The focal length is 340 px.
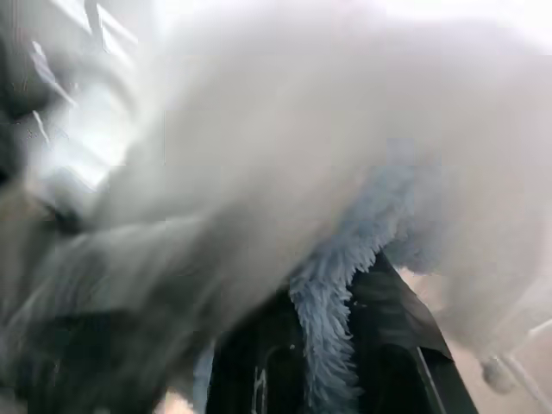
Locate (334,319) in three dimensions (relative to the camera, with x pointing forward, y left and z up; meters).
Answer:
(0.062, -0.011, -0.020)

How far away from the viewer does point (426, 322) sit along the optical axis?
2.27 inches

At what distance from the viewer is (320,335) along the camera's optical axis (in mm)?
61

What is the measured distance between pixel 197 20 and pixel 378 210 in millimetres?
115

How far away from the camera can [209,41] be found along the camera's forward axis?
12.7 cm

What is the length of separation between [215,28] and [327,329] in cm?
11.8

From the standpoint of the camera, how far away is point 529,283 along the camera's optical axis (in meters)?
0.102

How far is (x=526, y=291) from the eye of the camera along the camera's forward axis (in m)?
0.104

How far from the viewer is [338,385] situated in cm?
5.6

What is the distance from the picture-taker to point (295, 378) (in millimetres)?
55

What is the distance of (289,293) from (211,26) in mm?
114

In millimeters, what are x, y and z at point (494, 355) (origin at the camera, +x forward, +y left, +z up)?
(110, -73, -48)

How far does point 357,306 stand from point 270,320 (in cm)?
1.5

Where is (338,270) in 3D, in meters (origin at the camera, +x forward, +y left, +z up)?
(0.062, -0.012, -0.011)

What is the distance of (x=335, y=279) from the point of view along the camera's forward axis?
0.063 metres

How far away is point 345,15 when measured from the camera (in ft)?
0.360
